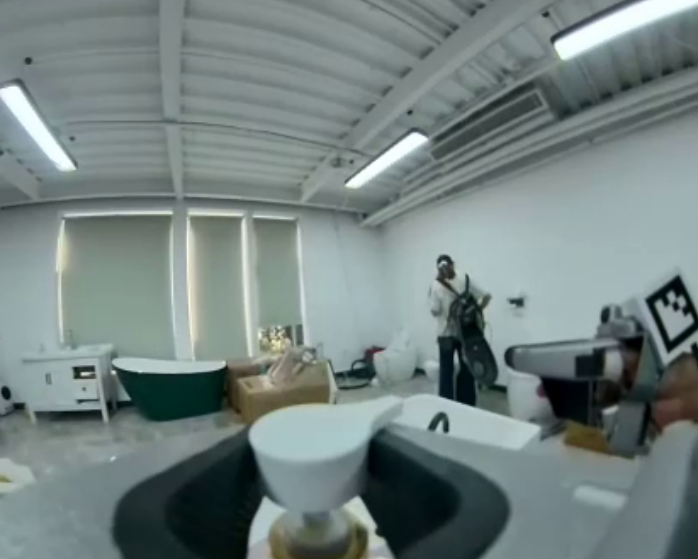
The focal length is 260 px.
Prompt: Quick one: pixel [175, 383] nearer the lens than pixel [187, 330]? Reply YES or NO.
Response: YES

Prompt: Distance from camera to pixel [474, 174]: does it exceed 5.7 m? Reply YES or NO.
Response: NO

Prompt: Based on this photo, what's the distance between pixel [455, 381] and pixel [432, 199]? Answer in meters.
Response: 2.54

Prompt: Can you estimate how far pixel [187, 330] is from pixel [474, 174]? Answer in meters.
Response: 4.07

